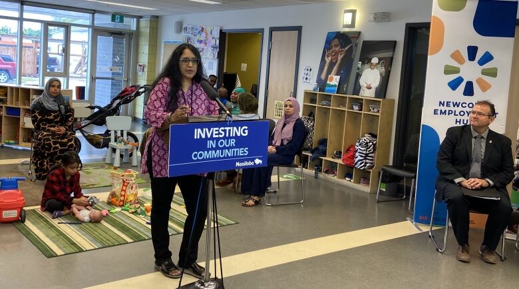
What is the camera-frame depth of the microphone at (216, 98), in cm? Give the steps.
Edges: (201, 80), (231, 117)
Actual span across the line of sight: about 26.8 cm
Span in the image = sqrt((231 - 201)^2 + (117 - 80)^2) = 48 px
Focal length: about 540 px
Distance = focal length * actual span / span in the image = 540 * 26.8 / 48 = 301.5 cm
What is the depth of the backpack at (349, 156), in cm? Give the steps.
Edges: (353, 143), (351, 166)
Actual span across the line of sight: about 30.8 cm
Span in the image = sqrt((353 - 351)^2 + (166 - 143)^2) = 23 px
Distance = focal length * actual span / span in the image = 540 * 30.8 / 23 = 723.1 cm
